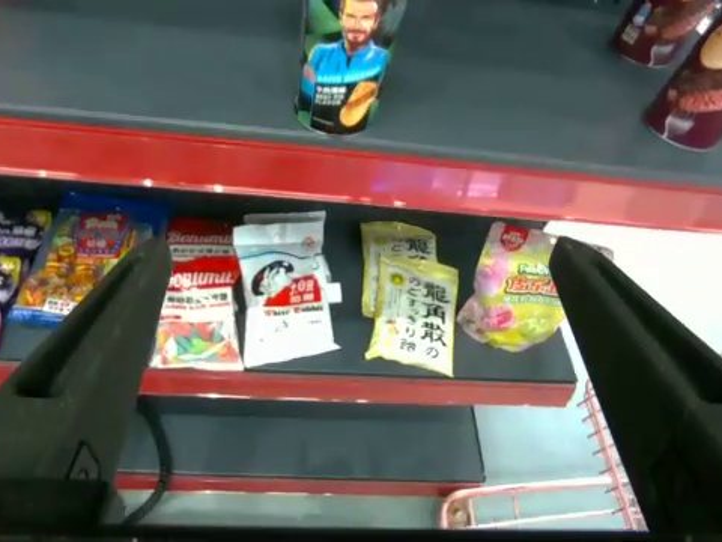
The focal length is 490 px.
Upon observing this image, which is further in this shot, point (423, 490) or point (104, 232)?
point (423, 490)

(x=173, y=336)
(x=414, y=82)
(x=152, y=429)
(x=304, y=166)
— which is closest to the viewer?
(x=304, y=166)

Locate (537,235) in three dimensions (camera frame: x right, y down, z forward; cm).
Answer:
(23.6, -4.6, 68.7)

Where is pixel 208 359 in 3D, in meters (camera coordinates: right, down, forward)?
(-0.212, 0.124, 0.677)

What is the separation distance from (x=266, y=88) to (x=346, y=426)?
814 millimetres

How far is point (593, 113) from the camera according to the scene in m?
0.469

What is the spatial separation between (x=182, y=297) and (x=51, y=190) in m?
0.304

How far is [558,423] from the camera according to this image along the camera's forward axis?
4.069 feet

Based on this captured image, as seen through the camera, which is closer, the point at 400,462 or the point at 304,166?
the point at 304,166

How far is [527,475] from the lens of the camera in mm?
1157

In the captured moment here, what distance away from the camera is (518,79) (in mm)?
488

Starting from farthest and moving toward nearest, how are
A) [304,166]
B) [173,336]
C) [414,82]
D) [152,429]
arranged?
[152,429], [173,336], [414,82], [304,166]

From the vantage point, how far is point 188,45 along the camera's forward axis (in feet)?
1.383

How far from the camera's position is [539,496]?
3.668ft

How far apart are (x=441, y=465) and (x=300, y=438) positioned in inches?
11.79

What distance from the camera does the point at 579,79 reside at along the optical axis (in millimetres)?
508

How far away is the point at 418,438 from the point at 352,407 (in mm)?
154

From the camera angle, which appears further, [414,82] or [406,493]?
[406,493]

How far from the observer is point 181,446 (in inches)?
38.47

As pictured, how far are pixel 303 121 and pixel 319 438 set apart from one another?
0.809 metres

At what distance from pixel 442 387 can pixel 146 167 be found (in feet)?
1.761

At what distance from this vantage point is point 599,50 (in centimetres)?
55.9

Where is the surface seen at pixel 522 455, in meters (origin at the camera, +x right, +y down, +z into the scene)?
(0.373, 0.429, 1.178)
